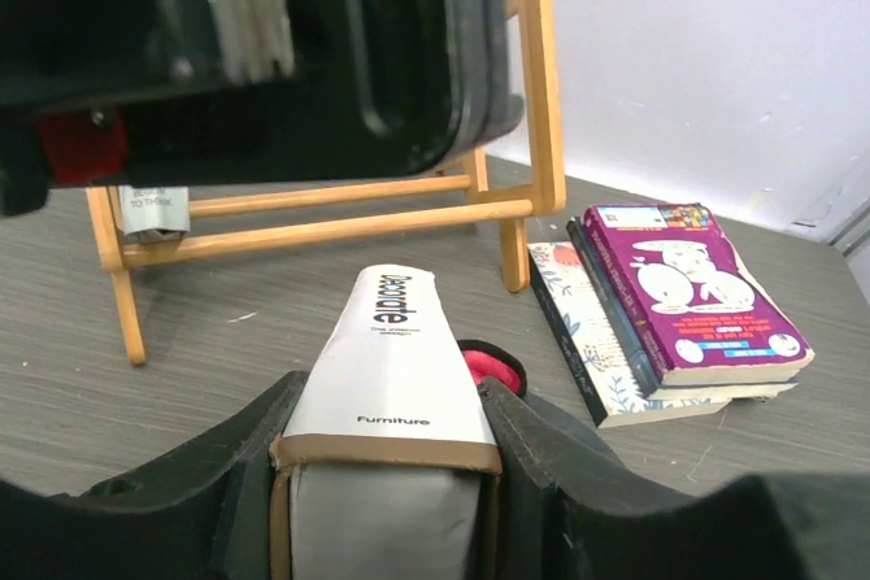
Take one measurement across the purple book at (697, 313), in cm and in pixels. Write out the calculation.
Real span ≈ 20.5 cm
Edge pixels: (617, 205), (749, 382)
Apparent span = √((749 - 617)² + (382 - 205)²) = 221 px
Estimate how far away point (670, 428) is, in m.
0.486
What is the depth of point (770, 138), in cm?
65.5
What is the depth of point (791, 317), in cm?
61.4
